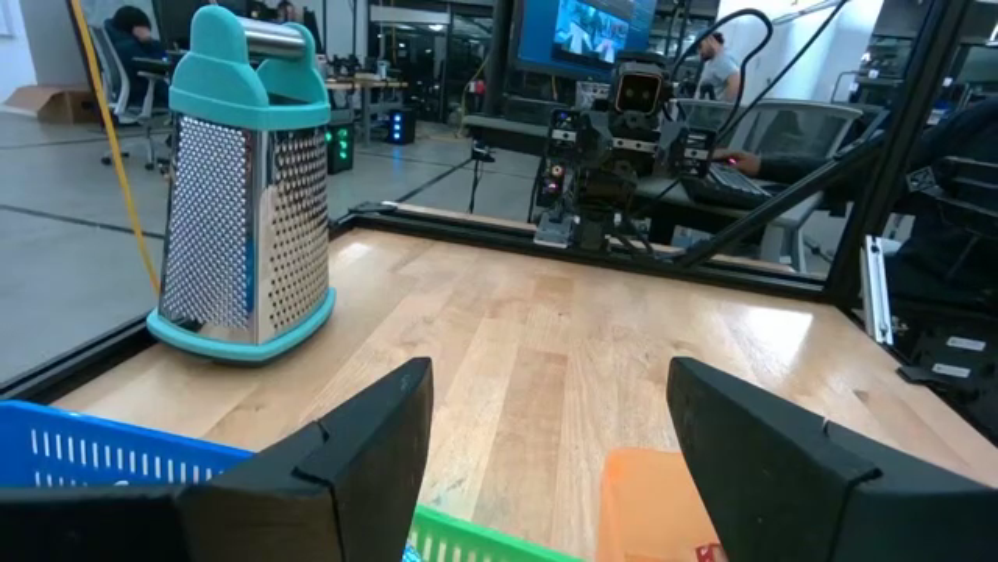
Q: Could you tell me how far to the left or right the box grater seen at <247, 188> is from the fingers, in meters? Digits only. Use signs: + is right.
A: -0.193
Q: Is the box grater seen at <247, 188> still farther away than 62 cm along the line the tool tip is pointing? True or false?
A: false
